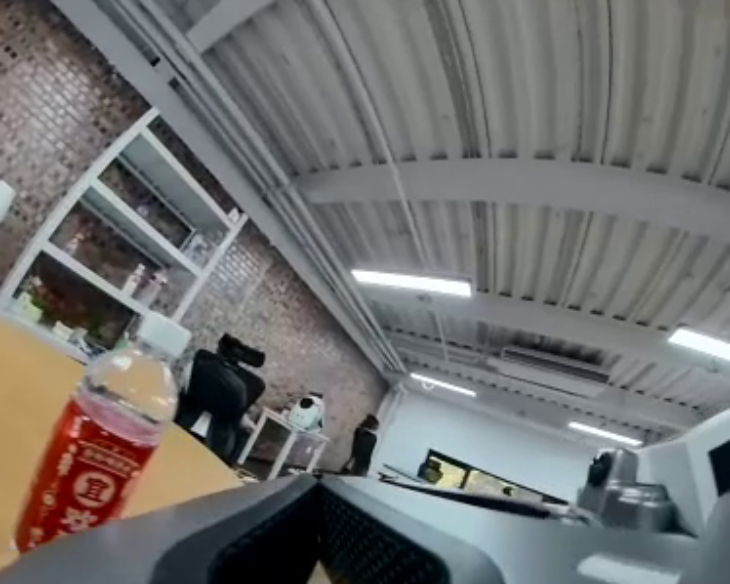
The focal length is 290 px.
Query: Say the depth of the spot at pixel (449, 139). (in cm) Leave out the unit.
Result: 207.3
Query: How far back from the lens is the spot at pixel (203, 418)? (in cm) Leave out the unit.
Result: 158.7
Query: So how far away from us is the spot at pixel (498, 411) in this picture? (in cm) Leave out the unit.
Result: 488.4
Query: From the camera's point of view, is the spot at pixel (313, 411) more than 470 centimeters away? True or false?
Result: false
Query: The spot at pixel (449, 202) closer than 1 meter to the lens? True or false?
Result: false
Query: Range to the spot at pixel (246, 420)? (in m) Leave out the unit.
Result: 1.898
